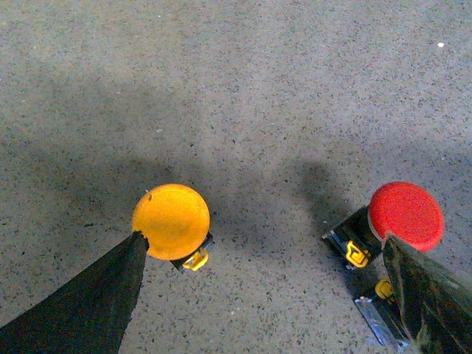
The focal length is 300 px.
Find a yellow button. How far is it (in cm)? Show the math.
Pixel: (171, 222)
Edges: (159, 259), (192, 189)
Apparent size = √((192 − 159)² + (259 − 189)²) = 77 px
Physical size ≈ 3.6 cm
Depth = focal length × physical size ÷ apparent size = 300 × 3.6 ÷ 77 = 14.0 cm
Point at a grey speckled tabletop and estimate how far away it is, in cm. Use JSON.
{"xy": [243, 88], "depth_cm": 27.1}
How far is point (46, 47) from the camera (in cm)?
28.2
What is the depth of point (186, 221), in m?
0.14
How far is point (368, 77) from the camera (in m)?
0.29
